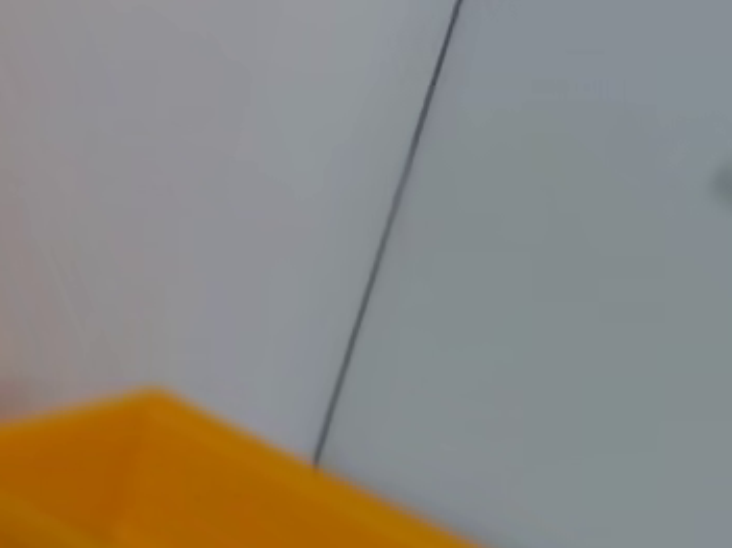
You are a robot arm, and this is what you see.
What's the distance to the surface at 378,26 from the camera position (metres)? 0.705 metres.
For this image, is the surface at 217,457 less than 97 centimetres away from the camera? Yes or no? Yes.
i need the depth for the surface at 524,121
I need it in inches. 30.4 inches.
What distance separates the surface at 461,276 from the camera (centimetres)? 80.0 centimetres.
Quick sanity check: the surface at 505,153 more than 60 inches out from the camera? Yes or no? No.
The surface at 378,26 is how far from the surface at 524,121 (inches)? 4.7 inches.
